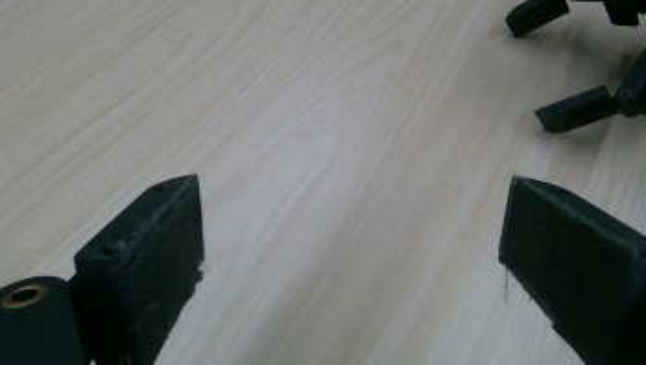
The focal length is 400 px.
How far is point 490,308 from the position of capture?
0.209 metres

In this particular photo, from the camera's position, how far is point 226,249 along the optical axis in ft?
0.713

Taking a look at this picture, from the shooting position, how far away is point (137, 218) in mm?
74

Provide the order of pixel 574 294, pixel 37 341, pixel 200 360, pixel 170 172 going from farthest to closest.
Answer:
pixel 170 172, pixel 200 360, pixel 574 294, pixel 37 341

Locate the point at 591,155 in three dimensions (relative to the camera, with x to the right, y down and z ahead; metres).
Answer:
(0.175, -0.018, 0.262)

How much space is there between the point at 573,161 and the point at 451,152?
79 millimetres

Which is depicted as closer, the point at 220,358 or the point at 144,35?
the point at 220,358

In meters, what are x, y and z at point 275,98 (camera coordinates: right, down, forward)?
(-0.032, -0.058, 0.272)

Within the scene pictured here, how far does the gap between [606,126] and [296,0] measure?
9.82 inches

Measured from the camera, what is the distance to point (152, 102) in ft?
0.869

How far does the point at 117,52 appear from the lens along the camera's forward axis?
287 millimetres

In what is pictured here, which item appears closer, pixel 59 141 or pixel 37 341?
pixel 37 341

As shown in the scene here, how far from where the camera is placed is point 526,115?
0.277m

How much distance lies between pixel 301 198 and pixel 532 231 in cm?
15.9

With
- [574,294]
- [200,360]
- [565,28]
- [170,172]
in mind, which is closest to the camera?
[574,294]

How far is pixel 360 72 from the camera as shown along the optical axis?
289mm

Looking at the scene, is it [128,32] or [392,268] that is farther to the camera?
[128,32]

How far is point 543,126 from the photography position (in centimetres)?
27.2

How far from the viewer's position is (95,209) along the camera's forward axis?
224mm

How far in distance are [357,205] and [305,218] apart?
0.103 ft

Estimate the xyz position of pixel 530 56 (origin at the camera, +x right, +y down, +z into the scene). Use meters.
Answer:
(0.161, -0.098, 0.308)

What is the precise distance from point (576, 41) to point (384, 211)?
22.7cm

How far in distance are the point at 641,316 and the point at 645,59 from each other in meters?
0.230
